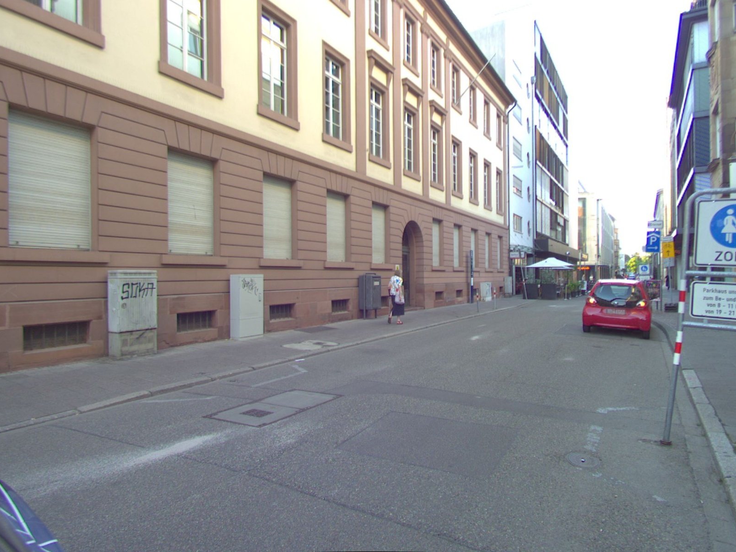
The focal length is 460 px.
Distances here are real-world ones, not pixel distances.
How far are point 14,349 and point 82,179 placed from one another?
9.73 feet

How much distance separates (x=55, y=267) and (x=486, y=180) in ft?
83.9

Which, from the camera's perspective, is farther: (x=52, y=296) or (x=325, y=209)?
(x=325, y=209)

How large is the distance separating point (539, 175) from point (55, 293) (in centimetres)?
4118

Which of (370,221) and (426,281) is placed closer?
(370,221)

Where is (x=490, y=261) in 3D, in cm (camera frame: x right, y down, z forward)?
(776, -91, 2896)

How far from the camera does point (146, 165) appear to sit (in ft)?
29.4

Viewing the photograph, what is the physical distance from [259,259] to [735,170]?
1472cm

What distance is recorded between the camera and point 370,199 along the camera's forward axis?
634 inches

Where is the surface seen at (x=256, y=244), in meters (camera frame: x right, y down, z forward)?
(-2.76, -0.75, 11.43)

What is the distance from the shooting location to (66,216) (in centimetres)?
797

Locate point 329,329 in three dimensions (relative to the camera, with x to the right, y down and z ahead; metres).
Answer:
(-1.07, 1.45, 12.86)

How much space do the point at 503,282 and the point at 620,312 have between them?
1958cm

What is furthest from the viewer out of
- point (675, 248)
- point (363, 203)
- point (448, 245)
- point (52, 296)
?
point (448, 245)

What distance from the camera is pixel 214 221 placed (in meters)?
10.5

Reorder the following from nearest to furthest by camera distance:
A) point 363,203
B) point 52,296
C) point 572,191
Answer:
point 52,296, point 363,203, point 572,191

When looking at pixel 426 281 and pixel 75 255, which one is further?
pixel 426 281

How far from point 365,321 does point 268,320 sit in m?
4.10

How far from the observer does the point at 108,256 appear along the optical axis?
829 centimetres

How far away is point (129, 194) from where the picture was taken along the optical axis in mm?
8627

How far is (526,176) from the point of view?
37.9 meters

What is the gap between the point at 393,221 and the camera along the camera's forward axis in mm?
17687

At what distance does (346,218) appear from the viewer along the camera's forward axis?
1515 centimetres
